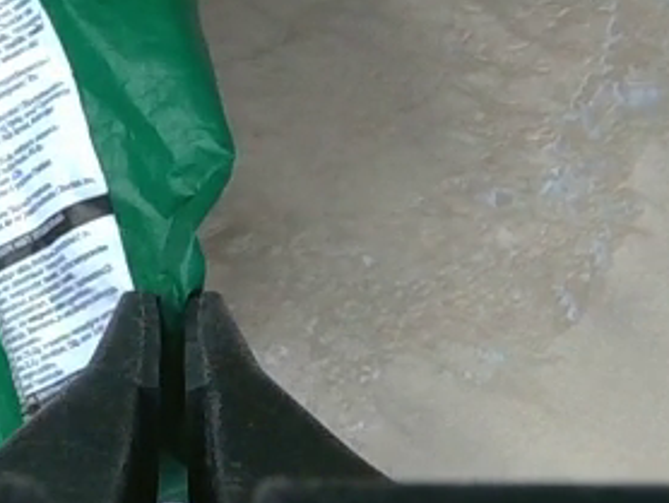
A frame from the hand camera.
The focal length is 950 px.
<question>Who is nearer to the camera, pixel x=179, y=83 or pixel x=403, y=294?</question>
<answer>Pixel x=179, y=83 is the nearer one.</answer>
<question>What's the straight distance from pixel x=104, y=480 over to pixel x=51, y=162?</question>
<answer>Roughly 3.6 inches.</answer>
<question>Work out how far pixel x=51, y=162 is from the camera's viewpoint.</question>
<answer>Estimated at 6.2 inches.</answer>
<question>Which one is closer up, pixel x=104, y=480 or pixel x=314, y=51?</question>
<answer>It's pixel x=104, y=480.</answer>
<question>In the actual world, pixel x=403, y=294 is how far from pixel x=328, y=297?</question>
<answer>Roughly 0.8 inches.</answer>
<question>Depth to pixel x=460, y=172, please.</question>
<answer>10.1 inches or so.</answer>
